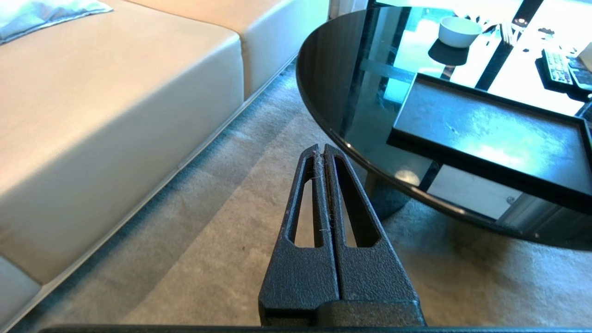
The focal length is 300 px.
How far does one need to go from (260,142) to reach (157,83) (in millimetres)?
547

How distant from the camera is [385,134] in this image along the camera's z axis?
594mm

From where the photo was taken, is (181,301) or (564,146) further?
(181,301)

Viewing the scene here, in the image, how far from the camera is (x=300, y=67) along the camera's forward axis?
747 mm

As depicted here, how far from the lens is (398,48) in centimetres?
85.4

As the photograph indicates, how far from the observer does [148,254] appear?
0.866m

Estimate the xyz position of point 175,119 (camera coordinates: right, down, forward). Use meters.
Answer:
(-0.320, -0.145, 0.804)

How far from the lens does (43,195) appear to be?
0.544 meters

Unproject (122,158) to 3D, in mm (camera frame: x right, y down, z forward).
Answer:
(-391, -35, 681)

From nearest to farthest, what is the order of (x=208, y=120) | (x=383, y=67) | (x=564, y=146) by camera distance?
1. (x=564, y=146)
2. (x=383, y=67)
3. (x=208, y=120)

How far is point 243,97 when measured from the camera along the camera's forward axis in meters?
1.138

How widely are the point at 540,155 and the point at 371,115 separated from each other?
0.322 metres

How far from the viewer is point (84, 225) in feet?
2.165

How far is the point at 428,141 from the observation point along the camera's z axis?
0.560 meters

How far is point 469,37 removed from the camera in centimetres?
85.1

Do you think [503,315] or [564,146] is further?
[503,315]

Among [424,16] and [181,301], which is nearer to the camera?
[181,301]

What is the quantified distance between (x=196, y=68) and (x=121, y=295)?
2.048ft

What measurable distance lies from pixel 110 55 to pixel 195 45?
0.215 meters

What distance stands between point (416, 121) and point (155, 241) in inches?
30.73

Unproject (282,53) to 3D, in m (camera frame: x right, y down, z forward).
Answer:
(-0.057, -0.509, 1.286)

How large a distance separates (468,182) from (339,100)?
0.307m

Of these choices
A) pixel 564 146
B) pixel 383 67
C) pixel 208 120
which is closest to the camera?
pixel 564 146
